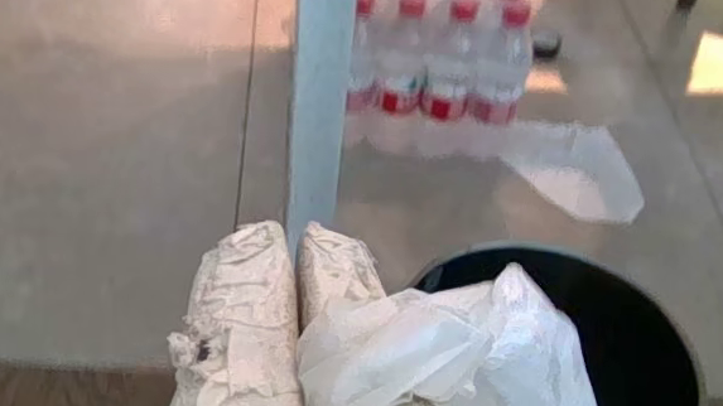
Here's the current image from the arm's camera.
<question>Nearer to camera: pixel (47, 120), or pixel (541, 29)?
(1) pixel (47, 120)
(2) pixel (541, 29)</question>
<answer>(1)</answer>
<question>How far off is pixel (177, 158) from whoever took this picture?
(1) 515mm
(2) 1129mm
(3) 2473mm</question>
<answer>(2)</answer>
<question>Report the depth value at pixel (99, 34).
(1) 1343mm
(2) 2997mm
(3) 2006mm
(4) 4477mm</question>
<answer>(1)</answer>
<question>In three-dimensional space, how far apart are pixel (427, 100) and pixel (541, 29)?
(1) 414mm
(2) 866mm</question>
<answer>(1)</answer>
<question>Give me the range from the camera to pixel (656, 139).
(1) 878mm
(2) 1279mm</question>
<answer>(2)</answer>
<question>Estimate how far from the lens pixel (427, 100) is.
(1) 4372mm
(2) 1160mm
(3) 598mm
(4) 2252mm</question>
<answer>(2)</answer>
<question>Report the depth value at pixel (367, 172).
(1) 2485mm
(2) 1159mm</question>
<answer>(2)</answer>
